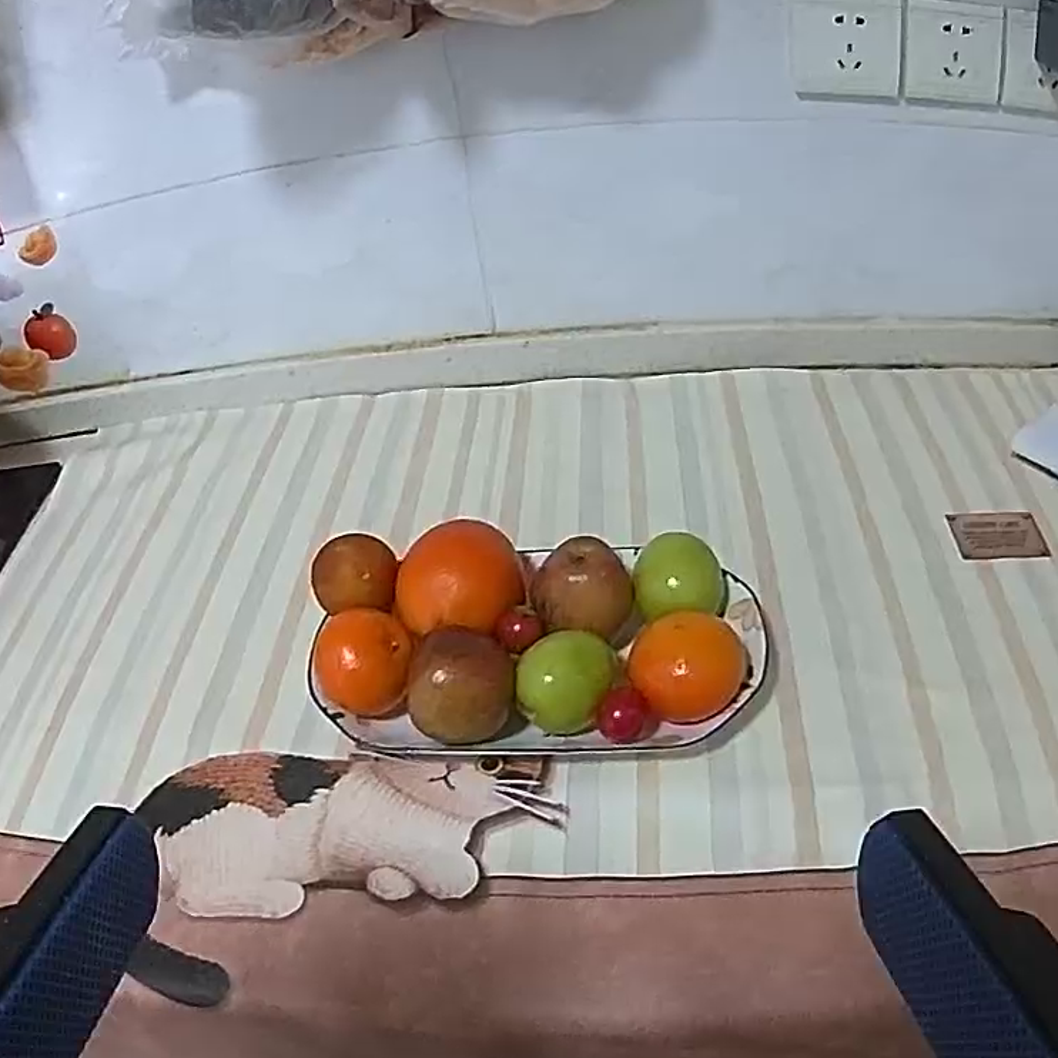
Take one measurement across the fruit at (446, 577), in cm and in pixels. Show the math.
Actual size ≈ 7.5 cm
Edge pixels: (397, 577), (525, 577)
Apparent size = 525 − 397 = 128 px
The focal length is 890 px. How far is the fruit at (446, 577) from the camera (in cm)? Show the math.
Depth = focal length × actual size ÷ apparent size = 890 × 7.5 ÷ 128 = 52.1 cm
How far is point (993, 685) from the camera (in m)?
0.478
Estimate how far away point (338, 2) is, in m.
0.463
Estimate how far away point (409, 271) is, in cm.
72.6
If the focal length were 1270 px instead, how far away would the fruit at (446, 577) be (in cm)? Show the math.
Depth = focal length × actual size ÷ apparent size = 1270 × 7.5 ÷ 128 = 74.4 cm
